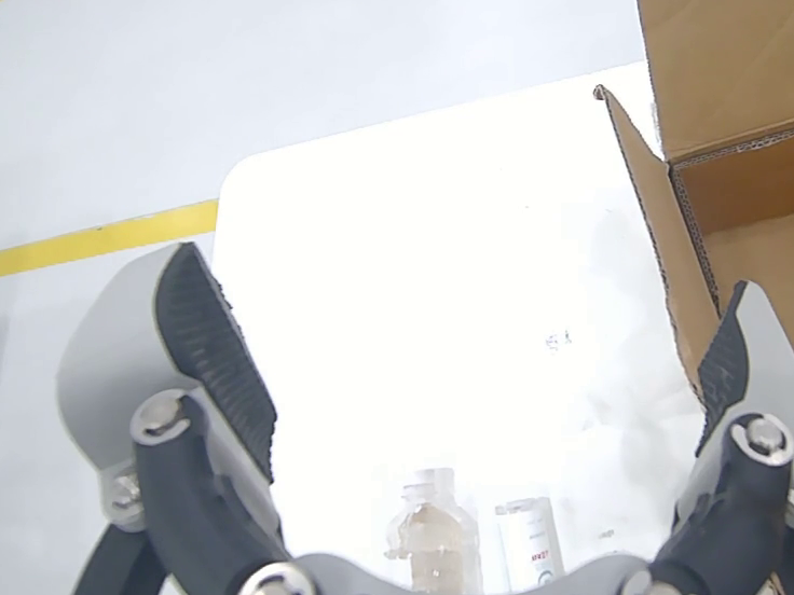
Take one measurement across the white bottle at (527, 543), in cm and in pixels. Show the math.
Actual size ≈ 4.5 cm
Edges: (502, 549), (556, 538)
Size in the image = √((556 - 502)² + (549 - 538)²) = 55 px
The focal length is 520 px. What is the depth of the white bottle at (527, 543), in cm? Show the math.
Depth = focal length × actual size / size in the image = 520 × 4.5 / 55 = 42.5 cm
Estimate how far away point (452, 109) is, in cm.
58.5
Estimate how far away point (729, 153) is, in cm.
33.7
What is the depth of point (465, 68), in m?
1.339
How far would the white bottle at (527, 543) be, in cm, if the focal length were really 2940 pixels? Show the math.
Depth = focal length × actual size / size in the image = 2940 × 4.5 / 55 = 240.5 cm
